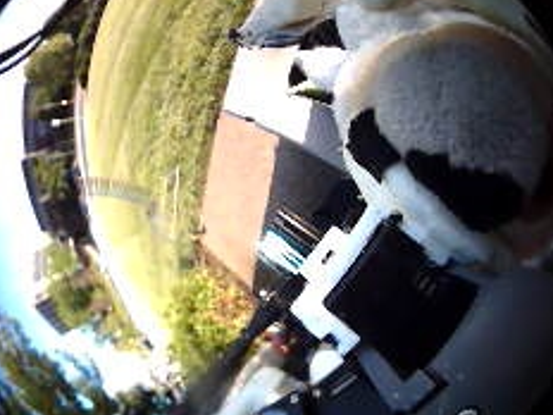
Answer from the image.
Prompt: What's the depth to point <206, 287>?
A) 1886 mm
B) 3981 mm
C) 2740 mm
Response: A

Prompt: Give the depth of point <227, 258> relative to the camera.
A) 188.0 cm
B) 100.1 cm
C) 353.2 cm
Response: A

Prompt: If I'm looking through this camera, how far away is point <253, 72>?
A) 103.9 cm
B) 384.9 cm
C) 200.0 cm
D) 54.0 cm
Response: D

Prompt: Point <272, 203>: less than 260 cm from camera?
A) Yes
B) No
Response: A

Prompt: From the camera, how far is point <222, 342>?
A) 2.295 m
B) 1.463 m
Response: B

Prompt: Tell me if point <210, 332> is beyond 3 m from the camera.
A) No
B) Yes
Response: A

